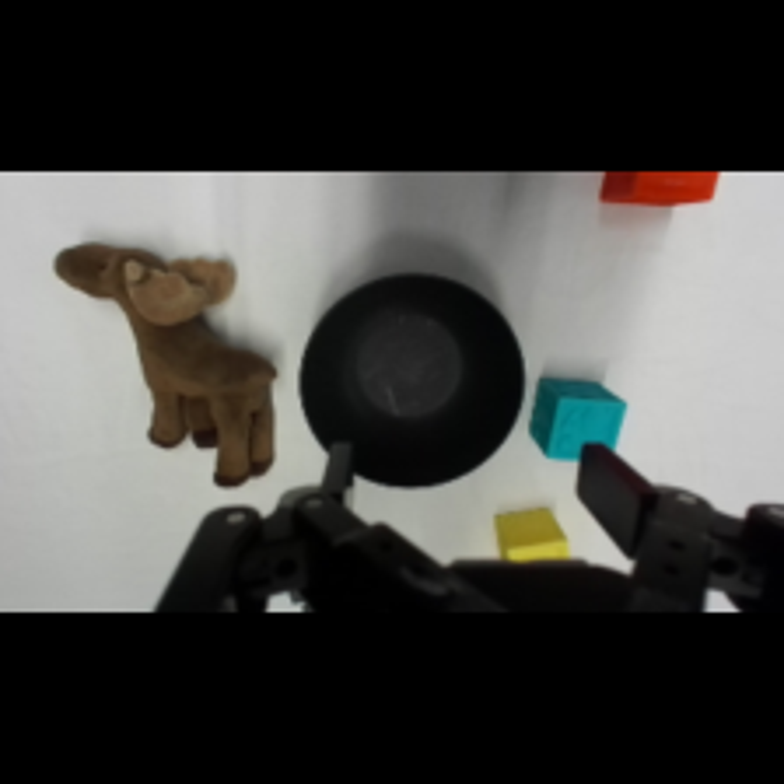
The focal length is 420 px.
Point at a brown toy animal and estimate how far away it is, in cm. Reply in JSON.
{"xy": [201, 386], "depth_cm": 33.6}
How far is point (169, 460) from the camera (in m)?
0.415
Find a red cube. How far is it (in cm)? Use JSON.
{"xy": [663, 190], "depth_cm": 29.1}
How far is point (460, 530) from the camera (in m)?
0.434
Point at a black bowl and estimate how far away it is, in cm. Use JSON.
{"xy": [425, 379], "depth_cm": 38.1}
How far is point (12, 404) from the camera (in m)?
0.398
